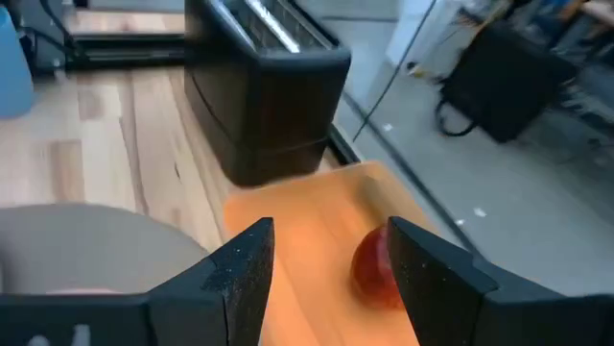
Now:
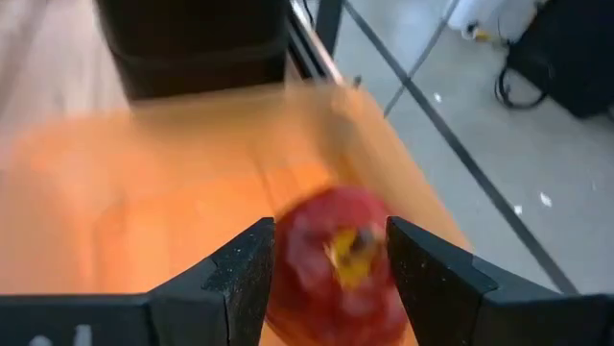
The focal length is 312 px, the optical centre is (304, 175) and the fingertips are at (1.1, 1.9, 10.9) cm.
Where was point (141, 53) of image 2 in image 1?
[252, 147]
